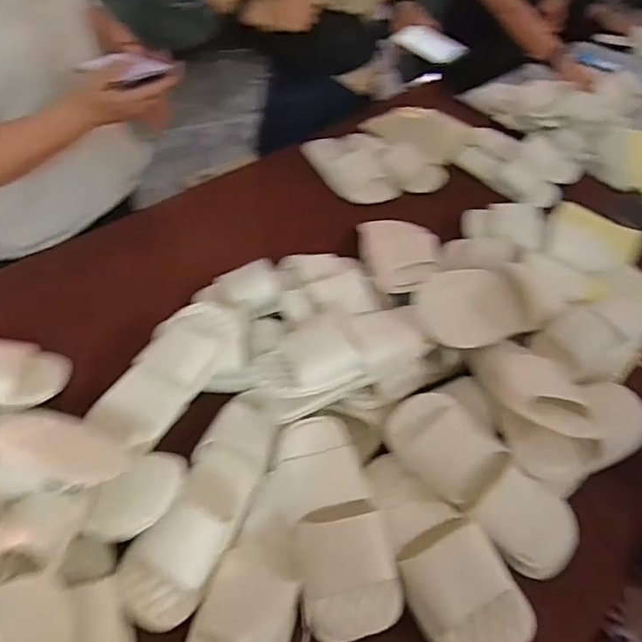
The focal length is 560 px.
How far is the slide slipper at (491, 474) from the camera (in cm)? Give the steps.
Edges: (396, 406), (567, 565)
Real size parallel to the image plane ≈ 29.1 cm
Apparent size = √((567 - 396)² + (565 - 406)²) = 233 px
Depth = focal length · real size / apparent size = 560 · 29.1 / 233 = 69.9 cm
